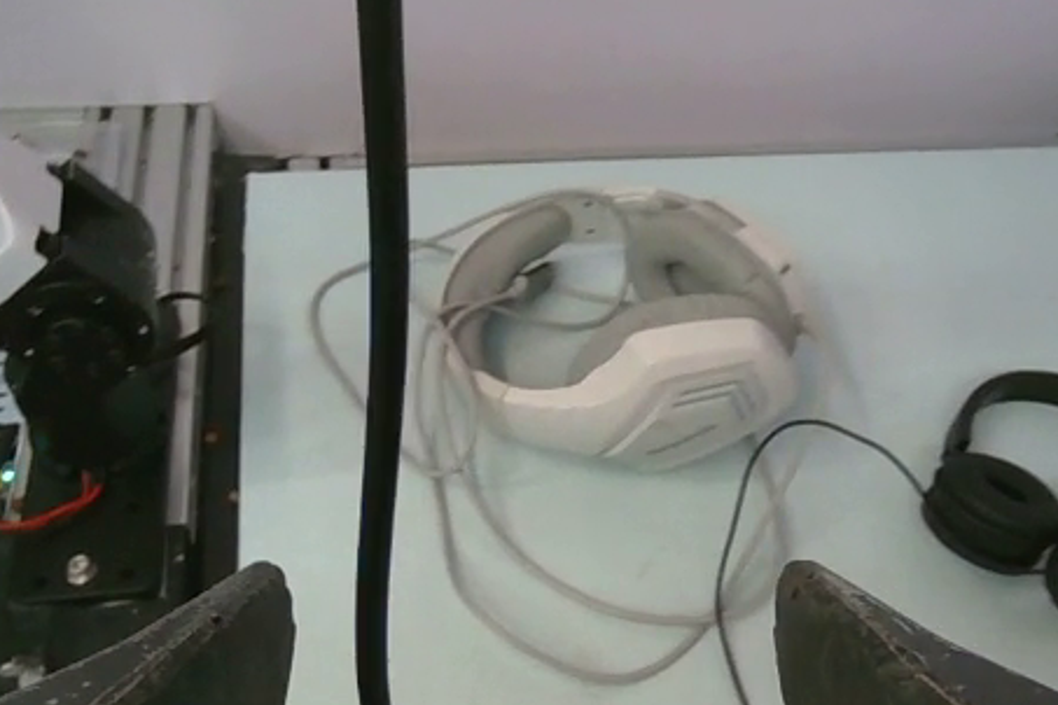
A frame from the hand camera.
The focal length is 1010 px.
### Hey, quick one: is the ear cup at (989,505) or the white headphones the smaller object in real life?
The ear cup.

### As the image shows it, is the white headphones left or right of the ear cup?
Left.

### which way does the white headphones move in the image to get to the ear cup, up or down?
Down.

